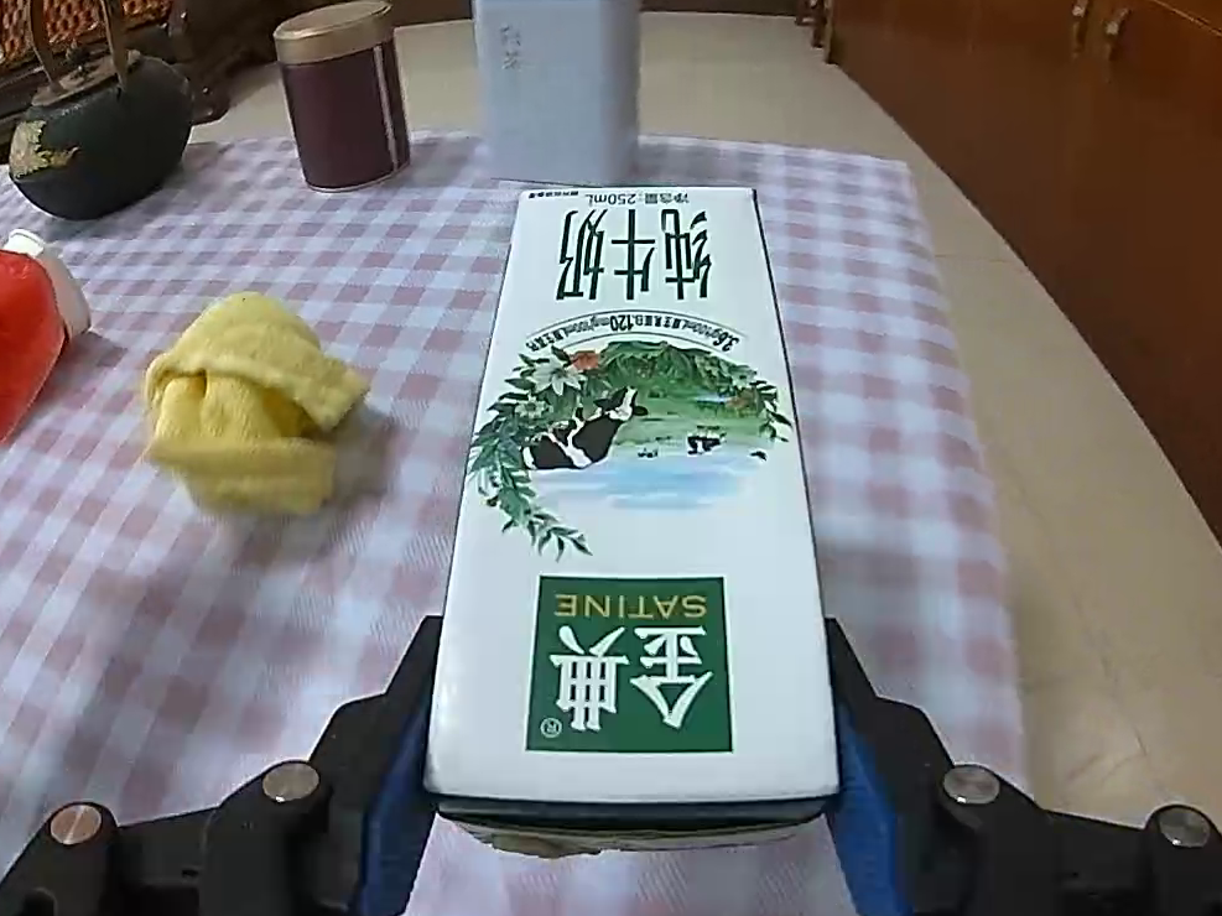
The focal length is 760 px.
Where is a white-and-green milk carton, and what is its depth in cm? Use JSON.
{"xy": [637, 475], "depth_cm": 11.3}
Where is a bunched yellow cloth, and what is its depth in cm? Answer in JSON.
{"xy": [251, 404], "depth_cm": 21.9}
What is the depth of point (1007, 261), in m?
1.202
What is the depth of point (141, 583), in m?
0.218
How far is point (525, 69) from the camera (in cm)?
35.8
